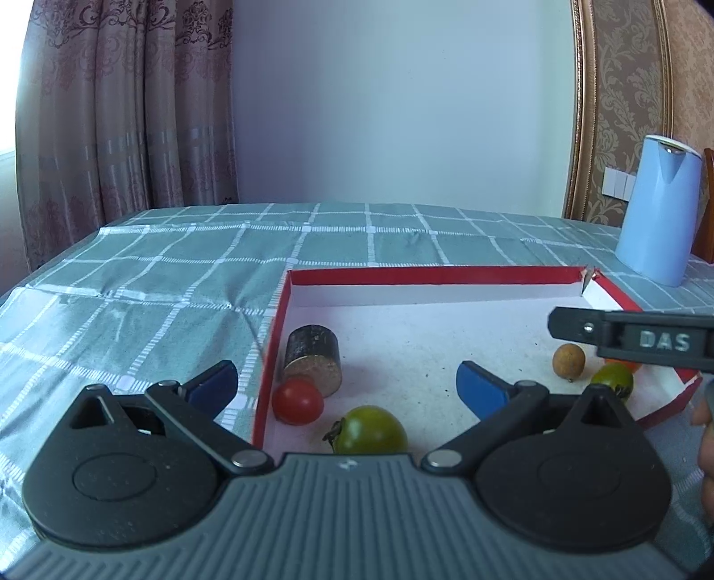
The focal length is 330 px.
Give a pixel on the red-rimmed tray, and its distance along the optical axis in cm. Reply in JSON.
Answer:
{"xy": [429, 275], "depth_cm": 28.8}

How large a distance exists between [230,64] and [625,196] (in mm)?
1497

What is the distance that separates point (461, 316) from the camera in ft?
0.90

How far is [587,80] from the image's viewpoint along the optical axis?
65.7cm

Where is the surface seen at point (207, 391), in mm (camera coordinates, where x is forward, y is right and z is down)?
(106, -49, 38)

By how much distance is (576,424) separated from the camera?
0.06m

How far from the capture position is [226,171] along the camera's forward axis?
4.004 ft

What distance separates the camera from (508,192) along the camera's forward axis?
1.01 m

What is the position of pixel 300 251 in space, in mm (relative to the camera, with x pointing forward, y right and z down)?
(401, -58, -38)

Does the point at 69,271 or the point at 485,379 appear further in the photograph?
the point at 69,271

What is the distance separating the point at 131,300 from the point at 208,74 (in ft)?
3.59

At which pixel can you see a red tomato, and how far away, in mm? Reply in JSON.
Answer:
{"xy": [298, 402], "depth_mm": 167}

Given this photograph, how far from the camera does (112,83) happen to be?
56.8cm

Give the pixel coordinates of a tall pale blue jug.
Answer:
(658, 210)

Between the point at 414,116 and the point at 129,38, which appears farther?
the point at 414,116

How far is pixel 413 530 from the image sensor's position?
0.138 ft

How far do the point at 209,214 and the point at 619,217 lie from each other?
1.17 meters

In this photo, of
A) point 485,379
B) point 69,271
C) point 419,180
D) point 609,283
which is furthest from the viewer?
point 419,180

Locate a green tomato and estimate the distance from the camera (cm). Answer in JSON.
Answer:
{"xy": [371, 431], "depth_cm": 13.9}

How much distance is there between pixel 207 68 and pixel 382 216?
0.99 m

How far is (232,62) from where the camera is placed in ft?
3.38

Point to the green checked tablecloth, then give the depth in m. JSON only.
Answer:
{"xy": [156, 277], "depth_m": 0.332}
